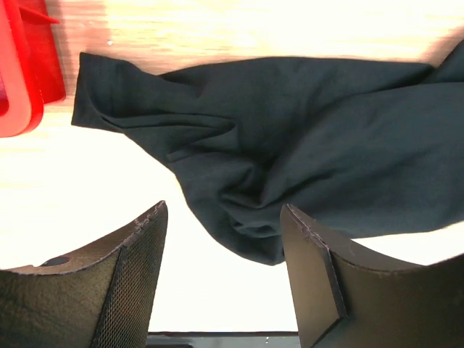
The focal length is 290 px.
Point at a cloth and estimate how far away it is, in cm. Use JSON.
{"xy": [290, 123], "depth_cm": 24.5}
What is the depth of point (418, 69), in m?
0.231
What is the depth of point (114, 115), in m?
0.237
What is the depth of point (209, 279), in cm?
29.8
